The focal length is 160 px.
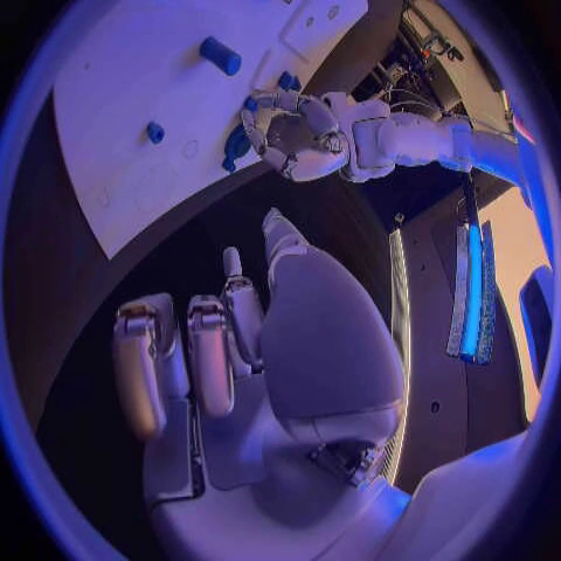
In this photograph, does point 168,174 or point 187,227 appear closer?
point 168,174

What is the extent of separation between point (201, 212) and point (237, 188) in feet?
0.44

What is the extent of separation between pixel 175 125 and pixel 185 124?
0.044 feet

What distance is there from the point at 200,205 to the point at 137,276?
186 mm

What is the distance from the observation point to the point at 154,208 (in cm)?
17.9

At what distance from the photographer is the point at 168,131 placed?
0.378 ft

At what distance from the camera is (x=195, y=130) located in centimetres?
14.6

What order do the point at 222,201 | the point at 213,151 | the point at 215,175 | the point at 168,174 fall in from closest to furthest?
the point at 168,174
the point at 213,151
the point at 215,175
the point at 222,201

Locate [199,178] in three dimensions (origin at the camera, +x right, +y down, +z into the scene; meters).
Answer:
(-0.132, -0.139, 0.227)

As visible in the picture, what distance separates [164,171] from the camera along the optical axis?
0.492 feet

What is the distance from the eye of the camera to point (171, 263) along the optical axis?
286mm

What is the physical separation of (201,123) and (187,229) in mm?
210

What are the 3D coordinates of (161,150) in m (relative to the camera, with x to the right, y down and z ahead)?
(-0.129, -0.117, 0.125)

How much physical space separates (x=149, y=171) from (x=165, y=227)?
144 mm

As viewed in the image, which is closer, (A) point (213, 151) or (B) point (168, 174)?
(B) point (168, 174)

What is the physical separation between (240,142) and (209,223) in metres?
0.18

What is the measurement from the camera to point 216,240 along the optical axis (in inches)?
14.64

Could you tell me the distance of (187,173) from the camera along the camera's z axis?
0.19m

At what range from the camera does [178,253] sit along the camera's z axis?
11.75 inches

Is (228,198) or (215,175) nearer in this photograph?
(215,175)

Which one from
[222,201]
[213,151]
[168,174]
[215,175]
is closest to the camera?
[168,174]

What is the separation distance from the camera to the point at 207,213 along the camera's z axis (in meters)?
0.35

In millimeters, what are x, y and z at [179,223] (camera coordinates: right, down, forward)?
(-208, -96, 290)
